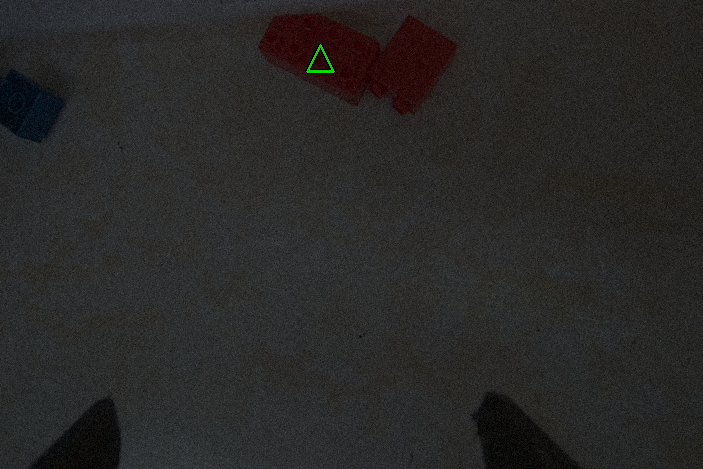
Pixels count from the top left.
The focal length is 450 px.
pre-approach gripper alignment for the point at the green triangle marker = right 0.5 in; up 1.2 in
